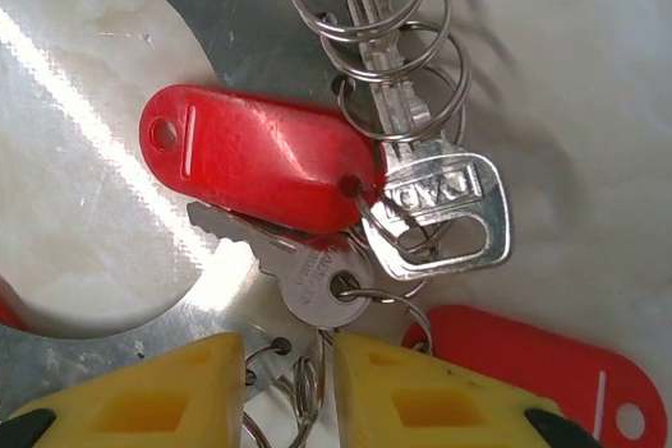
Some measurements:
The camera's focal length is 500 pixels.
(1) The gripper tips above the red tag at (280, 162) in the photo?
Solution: No
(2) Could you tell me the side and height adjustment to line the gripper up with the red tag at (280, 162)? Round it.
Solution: Left by 0 cm, up by 4 cm
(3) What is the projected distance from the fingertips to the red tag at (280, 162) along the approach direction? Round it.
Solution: 1 cm
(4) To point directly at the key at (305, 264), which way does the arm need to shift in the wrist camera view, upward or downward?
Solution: Up
